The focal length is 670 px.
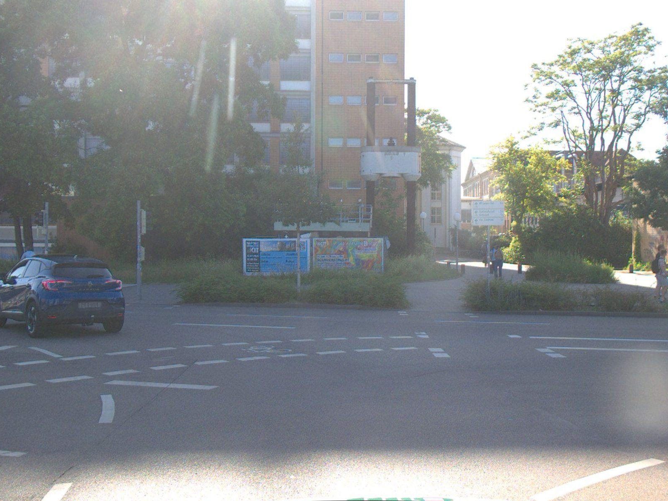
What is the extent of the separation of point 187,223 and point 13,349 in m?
22.6

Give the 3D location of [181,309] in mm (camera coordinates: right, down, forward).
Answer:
(-4808, 1772, 21573)

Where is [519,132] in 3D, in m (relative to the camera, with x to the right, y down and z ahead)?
(14.69, -8.91, 52.69)

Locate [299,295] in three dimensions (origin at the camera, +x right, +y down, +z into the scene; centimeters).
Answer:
(-117, 147, 2313)

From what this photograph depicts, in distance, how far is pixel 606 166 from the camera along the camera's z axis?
173 feet

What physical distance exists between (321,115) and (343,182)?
612 centimetres

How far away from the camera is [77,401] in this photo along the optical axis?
755cm

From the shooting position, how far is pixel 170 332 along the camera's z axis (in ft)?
47.7

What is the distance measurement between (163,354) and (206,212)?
2420 cm

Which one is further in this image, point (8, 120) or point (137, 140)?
point (137, 140)

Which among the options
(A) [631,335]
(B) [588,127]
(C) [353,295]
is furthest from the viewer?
(B) [588,127]

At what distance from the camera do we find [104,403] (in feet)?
24.3

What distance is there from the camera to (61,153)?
106ft

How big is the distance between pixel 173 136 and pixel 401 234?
15428 mm

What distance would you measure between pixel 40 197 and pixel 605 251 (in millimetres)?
38557

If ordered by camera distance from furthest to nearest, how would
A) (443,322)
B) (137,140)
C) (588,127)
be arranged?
(588,127) → (137,140) → (443,322)

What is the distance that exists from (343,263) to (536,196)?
96.7ft

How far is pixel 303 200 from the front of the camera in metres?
22.6

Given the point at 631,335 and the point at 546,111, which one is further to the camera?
the point at 546,111

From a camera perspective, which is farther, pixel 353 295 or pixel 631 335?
pixel 353 295

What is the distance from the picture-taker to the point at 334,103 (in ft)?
200

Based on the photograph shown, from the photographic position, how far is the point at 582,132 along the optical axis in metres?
52.6

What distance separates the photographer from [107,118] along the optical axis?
32.3m
